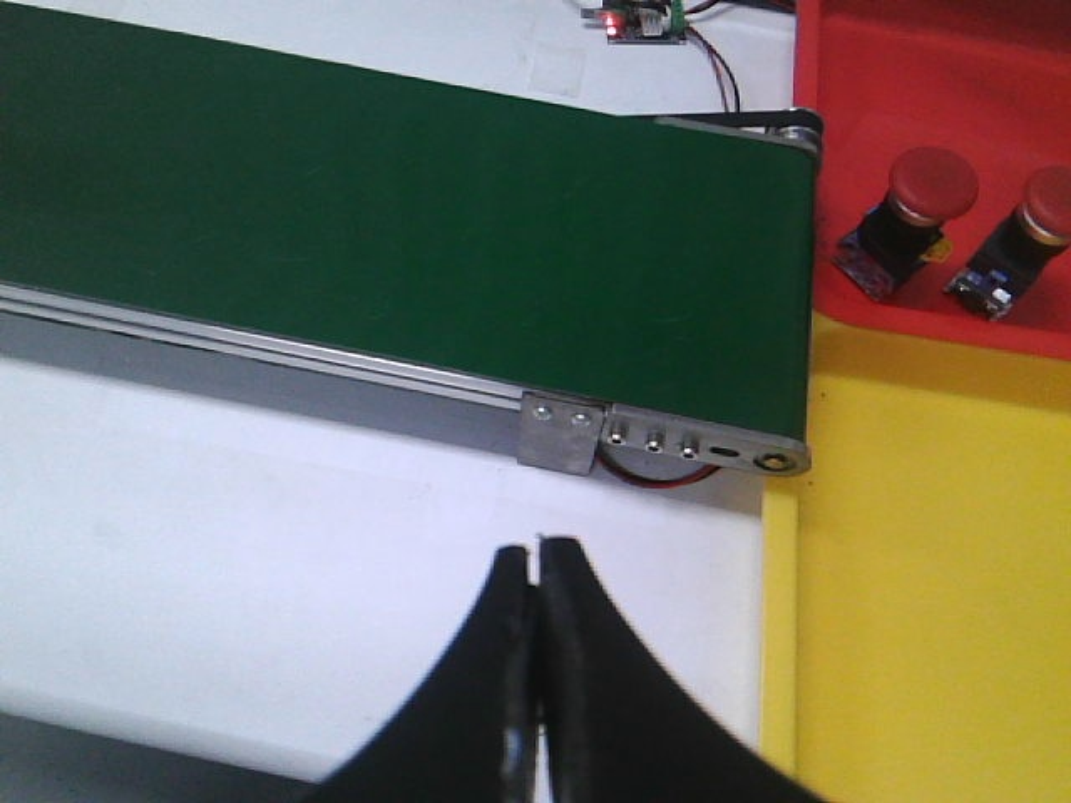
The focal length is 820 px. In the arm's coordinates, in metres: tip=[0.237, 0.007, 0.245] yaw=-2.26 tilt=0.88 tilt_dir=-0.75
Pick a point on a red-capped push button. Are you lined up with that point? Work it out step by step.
Red-capped push button: at (931, 179)
Where the gripper would land if lowered straight down: (510, 765)
Error right in the image ≈ 0.182 m
Error up in the image ≈ 0.225 m
Image right, in the arm's axes = (cos(yaw), sin(yaw)) = (cos(-2.26), sin(-2.26)) = (-0.636, -0.772)
Image up, in the arm's axes = (-sin(yaw), cos(yaw)) = (0.772, -0.636)
Move = error right * image right + error up * image up = 0.182 * (-0.636, -0.772) + 0.225 * (0.772, -0.636) = (0.058, -0.284) m
New position = tip + move = (0.237, 0.007) + (0.058, -0.284) = (0.295, -0.277) m
Distance to move = sqrt(0.058^2 + (-0.284)^2) = 0.290 m
Lined up (within 0.02 m)? 0.290 >= 0.02, so no
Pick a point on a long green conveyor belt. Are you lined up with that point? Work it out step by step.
Long green conveyor belt: at (265, 204)
Where the gripper would land if lowered straight down: (510, 765)
Error right in the image ≈ -0.106 m
Error up in the image ≈ 0.211 m
Image right, in the arm's axes = (cos(yaw), sin(yaw)) = (cos(-2.26), sin(-2.26)) = (-0.636, -0.772)
Image up, in the arm's axes = (-sin(yaw), cos(yaw)) = (0.772, -0.636)
Move = error right * image right + error up * image up = -0.106 * (-0.636, -0.772) + 0.211 * (0.772, -0.636) = (0.230, -0.052) m
New position = tip + move = (0.237, 0.007) + (0.230, -0.052) = (0.467, -0.045) m
Distance to move = sqrt(0.230^2 + (-0.052)^2) = 0.236 m
Lined up (within 0.02 m)? 0.236 >= 0.02, so no
